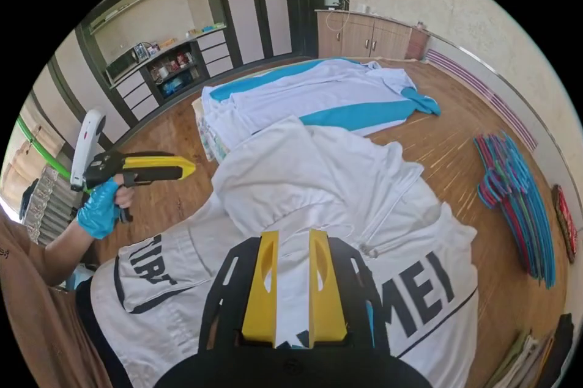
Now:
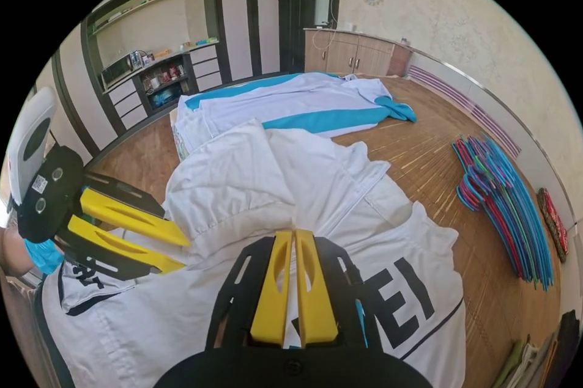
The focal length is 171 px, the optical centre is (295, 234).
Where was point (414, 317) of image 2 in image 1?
[439, 300]
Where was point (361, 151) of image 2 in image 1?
[397, 152]
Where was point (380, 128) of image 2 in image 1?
[408, 123]
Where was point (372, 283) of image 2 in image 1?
[408, 273]
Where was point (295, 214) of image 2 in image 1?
[348, 212]
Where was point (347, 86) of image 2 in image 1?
[371, 75]
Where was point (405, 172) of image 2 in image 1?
[434, 171]
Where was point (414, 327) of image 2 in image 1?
[439, 308]
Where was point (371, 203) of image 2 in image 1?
[407, 203]
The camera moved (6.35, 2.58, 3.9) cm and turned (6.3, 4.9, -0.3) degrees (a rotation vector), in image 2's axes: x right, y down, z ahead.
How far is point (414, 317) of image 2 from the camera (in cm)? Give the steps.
In image 1: (439, 300)
Lens distortion: too large to triangulate
Estimated depth ~ 18.5 cm
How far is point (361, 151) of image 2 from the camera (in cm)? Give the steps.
In image 1: (397, 152)
Lens distortion: too large to triangulate
Estimated depth ~ 31.3 cm
